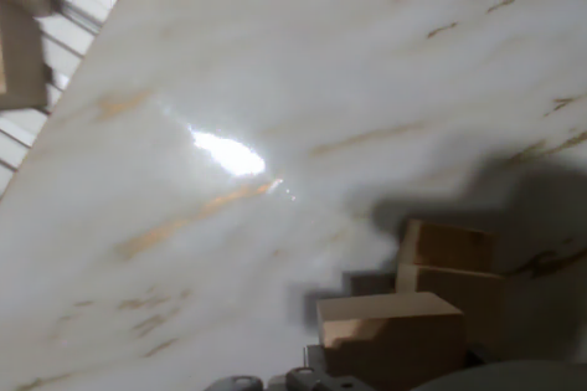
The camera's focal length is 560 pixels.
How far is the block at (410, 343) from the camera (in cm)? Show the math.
Real size ≈ 4.5 cm
Opposite edges: (324, 350), (464, 340)
Size in the image = √((464 - 324)² + (350 - 340)²) = 140 px
Distance from the camera = focal length × real size / size in the image = 560 × 4.5 / 140 = 18.0 cm
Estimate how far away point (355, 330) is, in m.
0.180
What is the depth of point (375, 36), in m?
0.392
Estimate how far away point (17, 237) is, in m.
0.398
